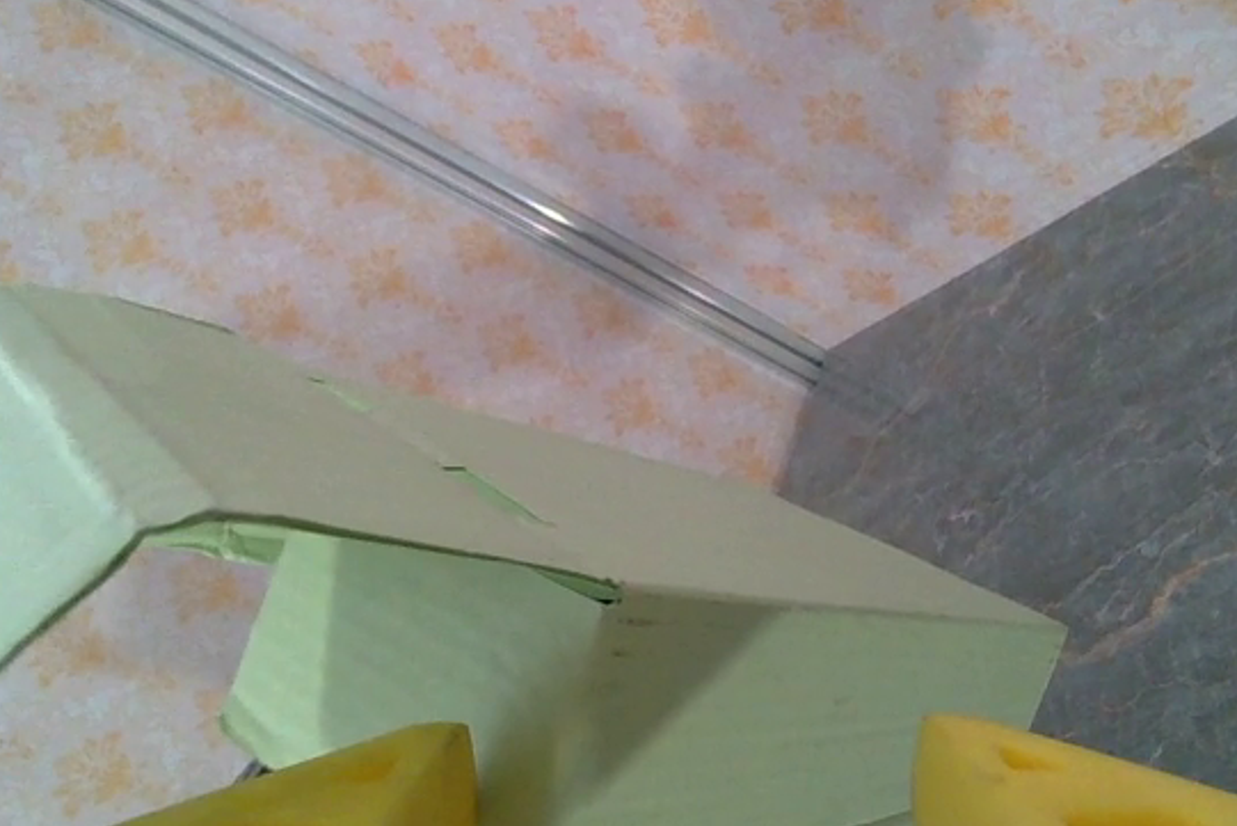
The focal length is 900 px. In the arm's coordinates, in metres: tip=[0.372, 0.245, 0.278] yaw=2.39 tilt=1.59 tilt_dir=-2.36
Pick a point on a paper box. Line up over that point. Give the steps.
Paper box: pixel (691, 673)
Going straight down, the gripper lands at: (691, 756)
Offset right in the image: about 0.001 m
Offset up in the image: about 0.011 m
Image right, in the arm's axes = (cos(yaw), sin(yaw)) = (cos(2.39), sin(2.39)) = (-0.731, 0.683)
Image up, in the arm's axes = (-sin(yaw), cos(yaw)) = (-0.683, -0.731)
Move = offset right * image right + offset up * image up = 0.001 * (-0.731, 0.683) + 0.011 * (-0.683, -0.731) = (-0.008, -0.007) m
New position = tip + move = (0.372, 0.245) + (-0.008, -0.007) = (0.364, 0.238) m
Length of the move = sqrt((-0.008)^2 + (-0.007)^2) = 0.011 m
Already lined up (within 0.02 m)? 0.011 < 0.02, so yes
